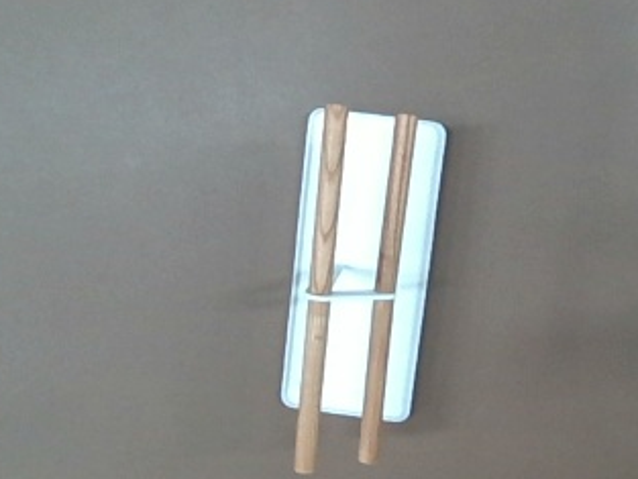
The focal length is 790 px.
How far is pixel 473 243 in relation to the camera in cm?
61.2

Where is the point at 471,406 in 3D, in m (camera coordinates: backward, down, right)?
(-0.625, 0.136, 0.124)

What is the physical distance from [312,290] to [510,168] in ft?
0.652

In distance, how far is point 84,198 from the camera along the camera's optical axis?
65.5 centimetres

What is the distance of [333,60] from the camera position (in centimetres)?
61.4

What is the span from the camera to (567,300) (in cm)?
60.5

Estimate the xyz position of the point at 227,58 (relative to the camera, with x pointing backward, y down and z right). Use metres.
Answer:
(-0.626, -0.138, -0.068)

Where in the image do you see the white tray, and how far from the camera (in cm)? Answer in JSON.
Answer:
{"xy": [363, 263], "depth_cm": 56.7}

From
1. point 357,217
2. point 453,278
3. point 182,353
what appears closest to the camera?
point 357,217

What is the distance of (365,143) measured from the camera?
581 mm

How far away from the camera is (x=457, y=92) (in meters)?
0.602

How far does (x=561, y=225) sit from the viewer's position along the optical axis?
0.600 m

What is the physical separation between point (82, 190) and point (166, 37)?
138 mm

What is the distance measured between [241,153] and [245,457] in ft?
0.820

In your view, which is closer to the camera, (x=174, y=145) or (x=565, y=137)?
(x=565, y=137)

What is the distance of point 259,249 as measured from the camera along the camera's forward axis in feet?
2.093

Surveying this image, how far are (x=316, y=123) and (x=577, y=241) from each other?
0.221m

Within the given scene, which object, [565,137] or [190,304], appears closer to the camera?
[565,137]
